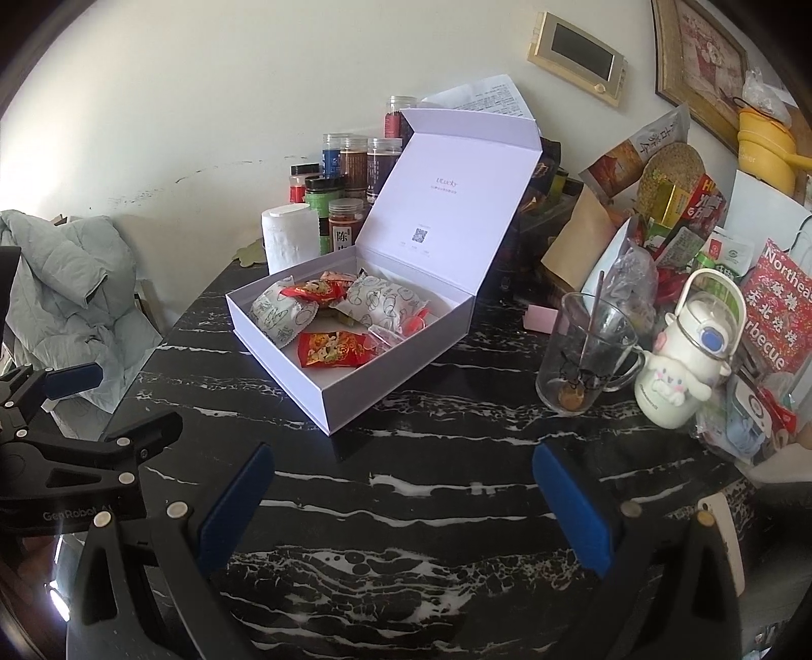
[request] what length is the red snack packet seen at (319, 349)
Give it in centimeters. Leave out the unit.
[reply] 8.2
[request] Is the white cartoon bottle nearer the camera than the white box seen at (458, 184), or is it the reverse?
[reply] white cartoon bottle
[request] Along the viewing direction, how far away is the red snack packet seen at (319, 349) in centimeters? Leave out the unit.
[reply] 33.6
